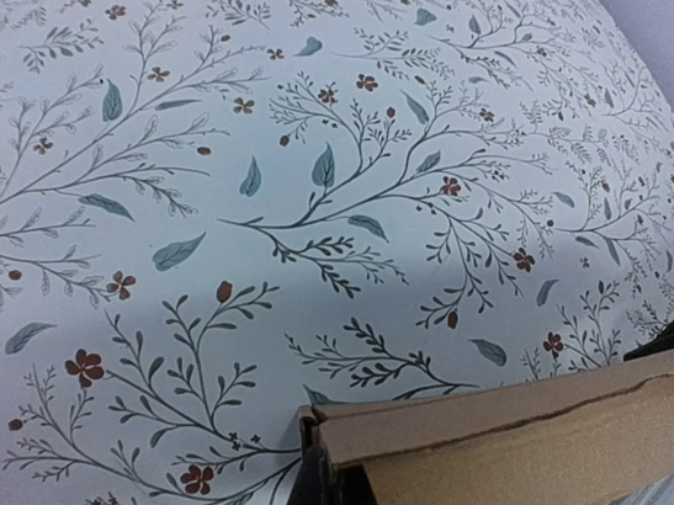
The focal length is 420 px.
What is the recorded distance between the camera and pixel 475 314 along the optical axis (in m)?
0.250

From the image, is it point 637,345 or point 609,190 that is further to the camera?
point 609,190

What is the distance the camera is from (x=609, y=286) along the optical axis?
0.978 feet

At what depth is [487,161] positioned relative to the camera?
296 millimetres

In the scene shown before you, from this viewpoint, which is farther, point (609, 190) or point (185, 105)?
point (609, 190)

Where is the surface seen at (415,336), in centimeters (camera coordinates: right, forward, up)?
(4.5, 23.3, -4.8)

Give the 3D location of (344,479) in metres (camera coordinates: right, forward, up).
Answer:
(0.002, 0.074, -0.045)

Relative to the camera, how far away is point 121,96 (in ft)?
0.749

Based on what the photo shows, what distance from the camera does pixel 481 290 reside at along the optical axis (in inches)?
10.12

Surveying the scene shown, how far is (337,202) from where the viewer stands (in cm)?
24.7

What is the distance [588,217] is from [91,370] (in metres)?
0.373

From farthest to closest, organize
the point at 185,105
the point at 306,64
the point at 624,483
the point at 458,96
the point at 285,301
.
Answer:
the point at 458,96 > the point at 306,64 > the point at 185,105 > the point at 285,301 > the point at 624,483

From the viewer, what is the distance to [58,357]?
0.173 metres

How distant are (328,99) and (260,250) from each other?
11.9cm

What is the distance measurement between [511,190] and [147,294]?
0.842 ft

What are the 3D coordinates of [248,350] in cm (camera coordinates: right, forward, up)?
(-4.4, 20.4, -4.9)

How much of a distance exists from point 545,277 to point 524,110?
0.156 meters

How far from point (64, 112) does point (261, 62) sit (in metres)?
0.136

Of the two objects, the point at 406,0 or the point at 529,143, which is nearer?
the point at 529,143

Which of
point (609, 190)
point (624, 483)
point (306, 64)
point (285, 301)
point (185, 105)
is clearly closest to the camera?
point (624, 483)

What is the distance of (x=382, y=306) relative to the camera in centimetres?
23.4

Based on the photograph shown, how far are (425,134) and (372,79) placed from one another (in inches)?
2.25

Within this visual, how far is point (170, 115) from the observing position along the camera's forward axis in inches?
9.21
